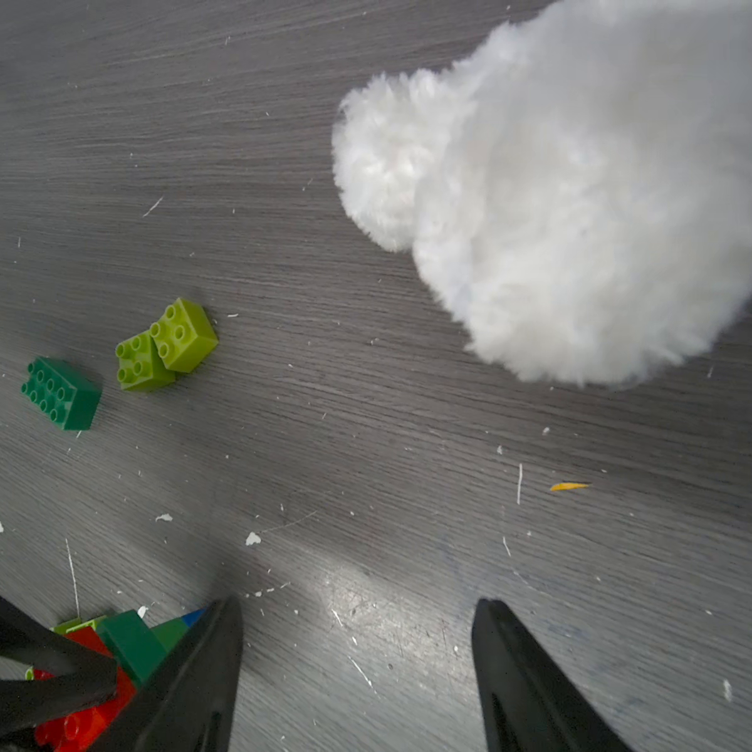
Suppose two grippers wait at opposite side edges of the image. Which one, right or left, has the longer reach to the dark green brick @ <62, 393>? Right
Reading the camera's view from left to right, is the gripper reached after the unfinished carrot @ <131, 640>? Yes
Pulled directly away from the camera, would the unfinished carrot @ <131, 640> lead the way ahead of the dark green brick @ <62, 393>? No
